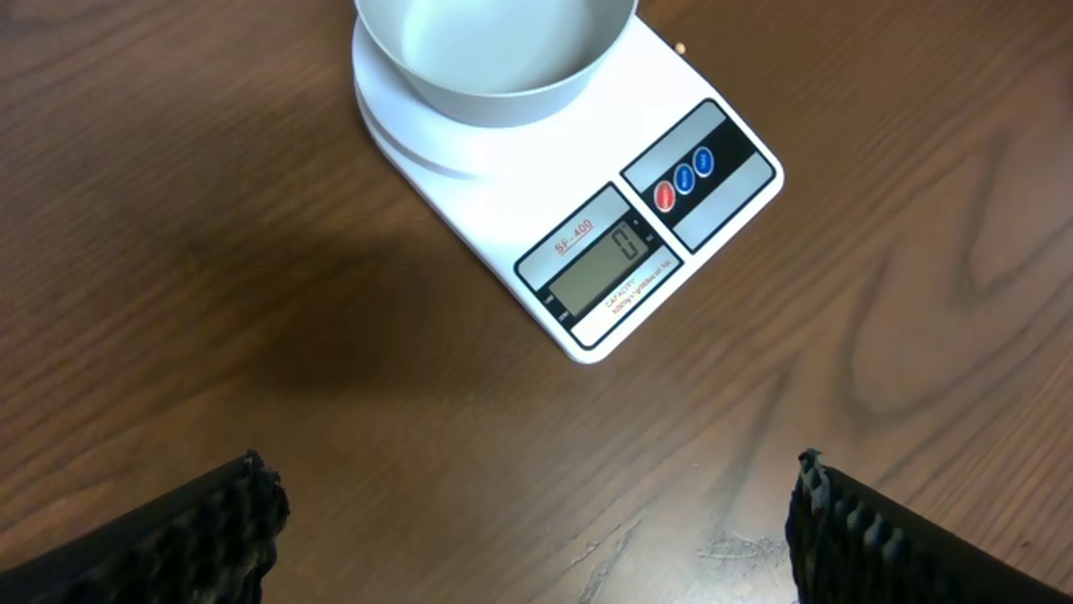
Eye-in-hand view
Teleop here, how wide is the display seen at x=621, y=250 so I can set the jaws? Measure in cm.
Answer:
That'd be about 2 cm.
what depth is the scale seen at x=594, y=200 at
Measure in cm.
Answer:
It's 27 cm away.
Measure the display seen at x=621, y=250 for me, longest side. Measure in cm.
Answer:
Best guess, 5 cm.
